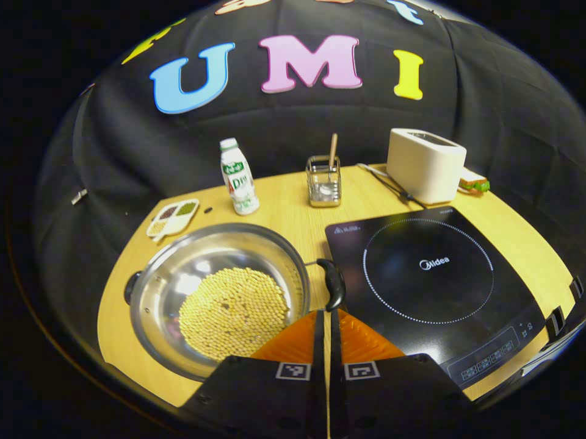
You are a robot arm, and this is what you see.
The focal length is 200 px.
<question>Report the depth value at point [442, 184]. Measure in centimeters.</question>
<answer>32.8</answer>
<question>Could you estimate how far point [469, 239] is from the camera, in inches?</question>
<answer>8.6</answer>
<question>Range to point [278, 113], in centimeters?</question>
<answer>59.0</answer>
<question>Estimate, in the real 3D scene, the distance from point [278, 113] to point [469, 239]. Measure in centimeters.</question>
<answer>67.9</answer>
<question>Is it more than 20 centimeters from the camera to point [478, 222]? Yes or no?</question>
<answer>yes</answer>
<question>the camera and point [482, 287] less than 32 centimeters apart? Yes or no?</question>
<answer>yes</answer>
